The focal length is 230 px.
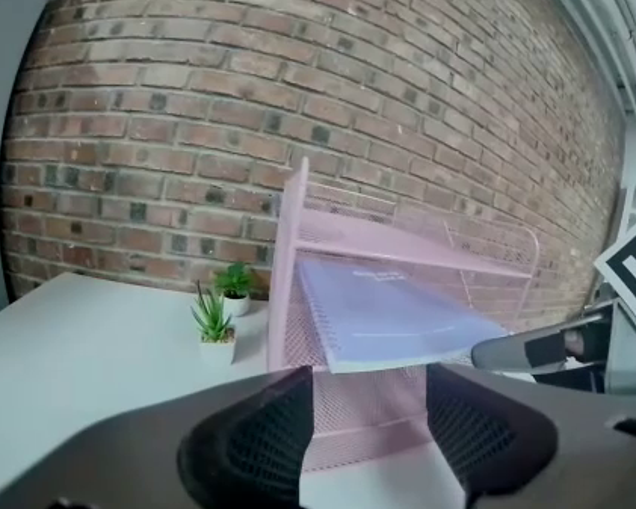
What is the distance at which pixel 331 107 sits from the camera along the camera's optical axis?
0.462m

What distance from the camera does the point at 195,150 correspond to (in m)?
0.440

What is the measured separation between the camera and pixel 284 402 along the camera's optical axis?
7.5 centimetres

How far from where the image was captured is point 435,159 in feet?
1.766

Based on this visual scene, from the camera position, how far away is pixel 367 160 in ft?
1.676

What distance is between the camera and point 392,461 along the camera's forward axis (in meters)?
0.198

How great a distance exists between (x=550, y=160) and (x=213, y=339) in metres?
1.283

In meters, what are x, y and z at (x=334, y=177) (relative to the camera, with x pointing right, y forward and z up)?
(0.035, 0.509, 0.177)

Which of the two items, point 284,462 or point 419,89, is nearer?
point 284,462

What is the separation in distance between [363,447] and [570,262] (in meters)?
1.590

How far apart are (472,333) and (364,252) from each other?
0.156 metres

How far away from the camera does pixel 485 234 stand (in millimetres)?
644

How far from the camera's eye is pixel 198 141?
436 millimetres

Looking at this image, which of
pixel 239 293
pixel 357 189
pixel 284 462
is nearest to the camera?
pixel 284 462

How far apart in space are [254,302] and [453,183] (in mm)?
626

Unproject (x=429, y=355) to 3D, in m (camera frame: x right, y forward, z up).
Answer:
(0.082, 0.149, -0.078)

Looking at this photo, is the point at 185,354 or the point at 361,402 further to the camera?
the point at 185,354

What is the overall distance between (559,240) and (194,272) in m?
1.541

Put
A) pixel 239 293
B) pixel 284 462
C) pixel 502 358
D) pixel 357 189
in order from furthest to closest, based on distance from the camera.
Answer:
pixel 357 189, pixel 239 293, pixel 502 358, pixel 284 462

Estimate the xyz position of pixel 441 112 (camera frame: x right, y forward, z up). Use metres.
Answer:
(0.322, 0.502, 0.396)

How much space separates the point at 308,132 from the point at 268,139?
0.089m

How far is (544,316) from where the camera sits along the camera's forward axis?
0.916m

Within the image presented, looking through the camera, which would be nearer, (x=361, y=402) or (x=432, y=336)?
(x=432, y=336)
